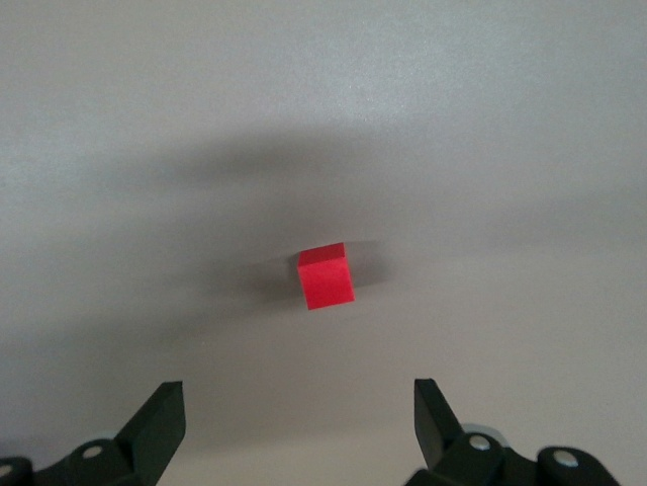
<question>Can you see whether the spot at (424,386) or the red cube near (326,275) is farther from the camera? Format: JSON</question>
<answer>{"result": "red cube near (326,275)"}</answer>
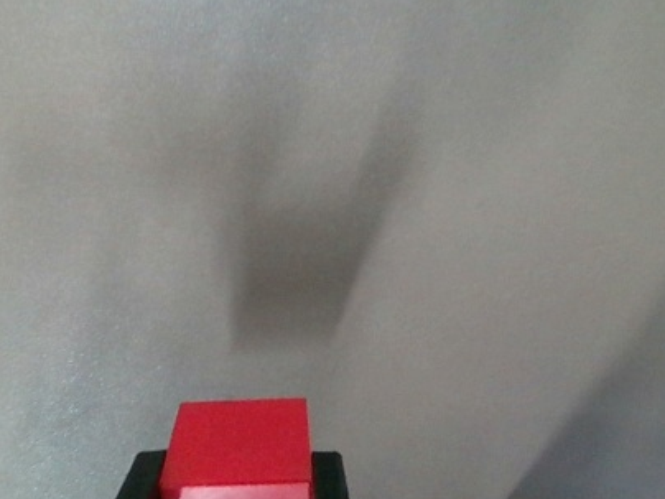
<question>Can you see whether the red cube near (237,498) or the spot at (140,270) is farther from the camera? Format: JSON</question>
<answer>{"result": "spot at (140,270)"}</answer>
